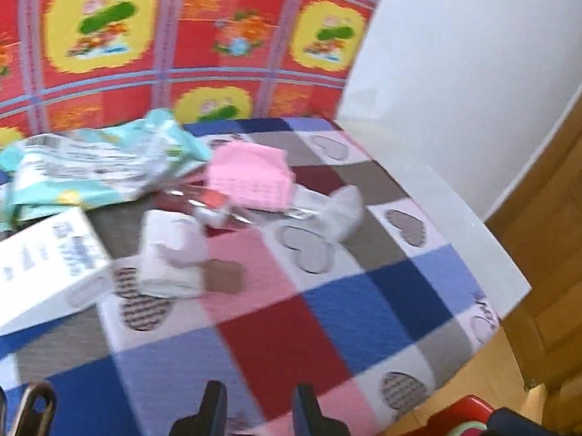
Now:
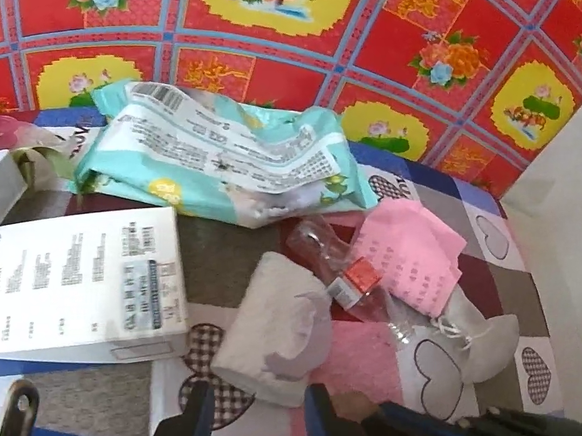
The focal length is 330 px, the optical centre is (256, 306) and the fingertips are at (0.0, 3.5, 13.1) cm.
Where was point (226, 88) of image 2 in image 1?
[86, 122]
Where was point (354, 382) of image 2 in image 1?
[240, 268]
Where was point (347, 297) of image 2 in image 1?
[211, 217]
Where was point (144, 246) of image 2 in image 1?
[68, 231]
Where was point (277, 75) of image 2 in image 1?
[120, 98]
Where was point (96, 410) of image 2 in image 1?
[70, 349]
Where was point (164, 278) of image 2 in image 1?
[87, 242]
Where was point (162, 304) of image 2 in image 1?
[90, 255]
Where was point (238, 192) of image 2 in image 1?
[115, 182]
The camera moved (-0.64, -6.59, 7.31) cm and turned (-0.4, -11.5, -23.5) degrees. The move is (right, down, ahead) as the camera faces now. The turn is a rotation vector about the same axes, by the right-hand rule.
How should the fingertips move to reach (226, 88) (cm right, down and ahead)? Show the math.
In image 1: (86, 122)
Lens distortion: too large to triangulate
Depth by eye ≈ 23.8 cm
Right of the camera ≈ -2.6 cm
Down from the camera ≈ -18.7 cm
Offset = (right, down, depth) − fingertips = (-2.6, -18.7, 23.8) − (0.0, 3.5, 13.1) = (-2.6, -22.2, 10.7) cm
Is that point where the fingertips would close? no
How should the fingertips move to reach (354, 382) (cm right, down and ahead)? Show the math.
In image 1: (240, 268)
Lens distortion: small
With the camera's turn undone = (240, 268) rotated by (0.4, 11.5, 23.5) degrees = (322, 275)
Shift in y = 275 − 382 = -107 px
Pixels from centre = 275 − 306 = -31 px
Depth = (focal length × move down − pixels from centre × move ahead) ÷ shift = (330 × (-6.59) − (-31) × 7.31) ÷ (-107) = (-2174.7 − (-226.61)) ÷ (-107) = -1948.09 ÷ (-107) = 18.2 cm
Right of the camera ≈ 5.6 cm
Down from the camera ≈ 4.4 cm
Offset = (right, down, depth) − fingertips = (5.6, 4.4, 18.2) − (0.0, 3.5, 13.1) = (5.6, 0.9, 5.1) cm
Is that point where the fingertips would close? no
